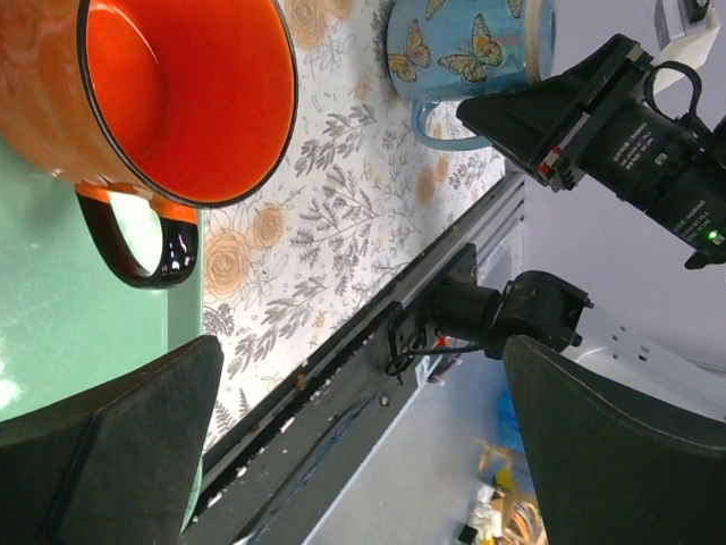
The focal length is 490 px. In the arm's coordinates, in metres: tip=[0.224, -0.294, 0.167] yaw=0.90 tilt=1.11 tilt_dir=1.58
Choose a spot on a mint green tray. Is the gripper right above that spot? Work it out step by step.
Mint green tray: at (20, 324)
Where the gripper would land: (95, 270)
Error right in the image ≈ -0.035 m
Error up in the image ≈ -0.016 m
Image right, in the arm's axes = (cos(yaw), sin(yaw)) = (cos(0.90), sin(0.90)) = (0.622, 0.783)
Image up, in the arm's axes = (-sin(yaw), cos(yaw)) = (-0.783, 0.622)
Move = error right × image right + error up × image up = -0.035 × (0.622, 0.783) + (-0.016) × (-0.783, 0.622) = (-0.009, -0.037) m
New position = tip + move = (0.224, -0.294) + (-0.009, -0.037) = (0.215, -0.331) m
Distance to move = √((-0.009)² + (-0.037)²) = 0.038 m
Lined up (within 0.02 m)? 0.038 ≥ 0.02, so no
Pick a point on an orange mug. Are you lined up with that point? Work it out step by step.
Orange mug: at (137, 90)
Where the gripper would land: (95, 270)
Error right in the image ≈ 0.026 m
Error up in the image ≈ 0.081 m
Image right, in the arm's axes = (cos(yaw), sin(yaw)) = (cos(0.90), sin(0.90)) = (0.622, 0.783)
Image up, in the arm's axes = (-sin(yaw), cos(yaw)) = (-0.783, 0.622)
Move = error right × image right + error up × image up = 0.026 × (0.622, 0.783) + 0.081 × (-0.783, 0.622) = (-0.047, 0.071) m
New position = tip + move = (0.224, -0.294) + (-0.047, 0.071) = (0.177, -0.223) m
Distance to move = √((-0.047)² + 0.071²) = 0.085 m
Lined up (within 0.02 m)? 0.085 ≥ 0.02, so no
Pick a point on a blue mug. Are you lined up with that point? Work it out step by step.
Blue mug: at (467, 45)
Where the gripper would land: (95, 270)
Error right in the image ≈ 0.247 m
Error up in the image ≈ 0.126 m
Image right, in the arm's axes = (cos(yaw), sin(yaw)) = (cos(0.90), sin(0.90)) = (0.622, 0.783)
Image up, in the arm's axes = (-sin(yaw), cos(yaw)) = (-0.783, 0.622)
Move = error right × image right + error up × image up = 0.247 × (0.622, 0.783) + 0.126 × (-0.783, 0.622) = (0.055, 0.272) m
New position = tip + move = (0.224, -0.294) + (0.055, 0.272) = (0.279, -0.022) m
Distance to move = √(0.055² + 0.272²) = 0.278 m
Lined up (within 0.02 m)? 0.278 ≥ 0.02, so no
